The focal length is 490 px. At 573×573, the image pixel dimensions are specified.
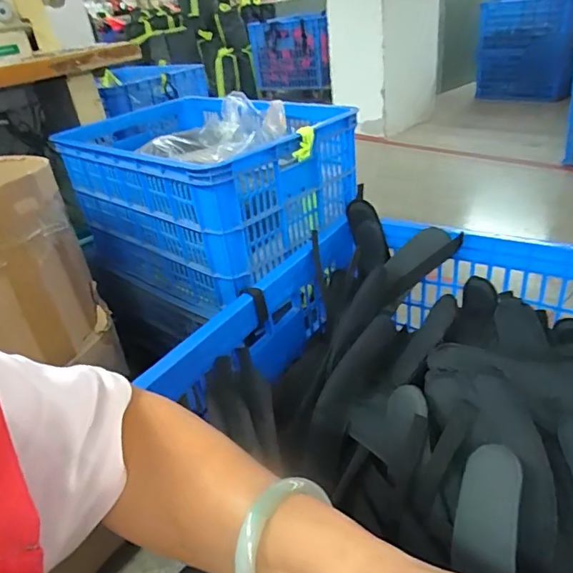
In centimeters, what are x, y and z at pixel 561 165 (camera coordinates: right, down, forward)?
(117.0, -51.4, 207.7)

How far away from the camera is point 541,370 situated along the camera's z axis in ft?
2.433

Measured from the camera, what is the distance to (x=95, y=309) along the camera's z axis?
841mm

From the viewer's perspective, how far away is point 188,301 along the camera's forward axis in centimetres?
99.5

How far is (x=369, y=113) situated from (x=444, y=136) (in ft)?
1.440

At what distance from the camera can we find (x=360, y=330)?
0.810 meters

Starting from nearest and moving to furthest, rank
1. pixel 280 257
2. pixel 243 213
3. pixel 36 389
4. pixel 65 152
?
pixel 36 389, pixel 243 213, pixel 280 257, pixel 65 152

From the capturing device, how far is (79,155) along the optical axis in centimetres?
102.6

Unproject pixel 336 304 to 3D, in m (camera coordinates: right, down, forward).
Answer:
(0.101, 0.036, 0.997)

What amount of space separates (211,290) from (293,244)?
18.0cm

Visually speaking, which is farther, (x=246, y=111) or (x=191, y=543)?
(x=246, y=111)

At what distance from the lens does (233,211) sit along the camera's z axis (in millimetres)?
797

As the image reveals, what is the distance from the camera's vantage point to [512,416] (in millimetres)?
678

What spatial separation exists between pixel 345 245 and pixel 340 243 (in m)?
0.011

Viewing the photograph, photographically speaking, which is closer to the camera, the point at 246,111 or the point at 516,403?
the point at 516,403

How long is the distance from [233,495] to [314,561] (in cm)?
6.4

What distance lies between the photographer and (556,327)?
81.7 centimetres

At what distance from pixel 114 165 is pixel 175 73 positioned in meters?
0.870

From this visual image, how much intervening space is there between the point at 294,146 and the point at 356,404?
44.6cm

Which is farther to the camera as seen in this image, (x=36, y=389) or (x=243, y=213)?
(x=243, y=213)

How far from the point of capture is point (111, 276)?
3.785 ft

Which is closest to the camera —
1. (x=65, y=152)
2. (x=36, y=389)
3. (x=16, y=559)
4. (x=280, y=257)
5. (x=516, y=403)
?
(x=16, y=559)

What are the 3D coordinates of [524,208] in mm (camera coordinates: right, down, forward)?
(929, -306, 1914)
